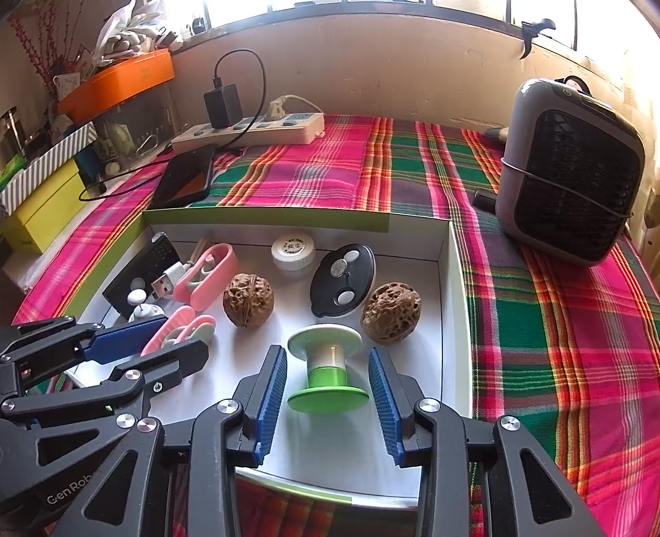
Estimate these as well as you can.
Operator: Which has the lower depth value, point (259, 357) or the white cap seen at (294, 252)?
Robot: Point (259, 357)
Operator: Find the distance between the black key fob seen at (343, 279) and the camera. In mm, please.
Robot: Roughly 147 millimeters
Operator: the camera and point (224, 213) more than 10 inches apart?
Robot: No
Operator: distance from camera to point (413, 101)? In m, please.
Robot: Roughly 0.403 meters
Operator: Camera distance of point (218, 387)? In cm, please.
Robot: Roughly 12.7 centimeters
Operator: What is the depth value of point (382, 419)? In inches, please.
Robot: Roughly 3.4 inches
